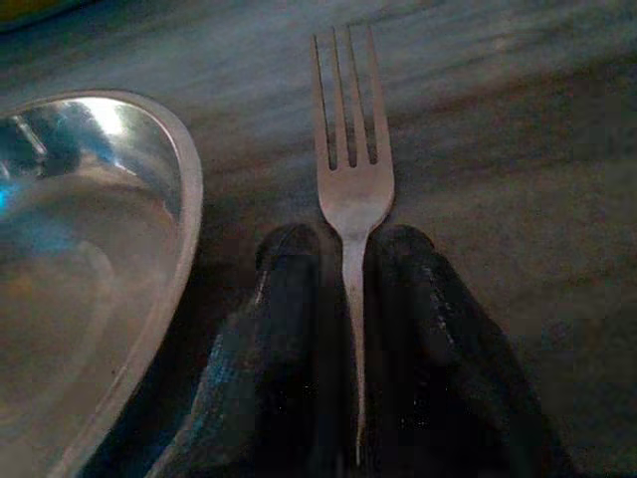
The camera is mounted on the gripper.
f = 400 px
How far from the camera would you say the spot at (548, 24) is? A rough figure will do. Answer: 149 mm.
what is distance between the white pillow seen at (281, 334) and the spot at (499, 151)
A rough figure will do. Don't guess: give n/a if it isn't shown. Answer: n/a
Are the camera and the spot at (620, 255) separated by more than 40 mm? Answer yes or no. Answer: Yes.
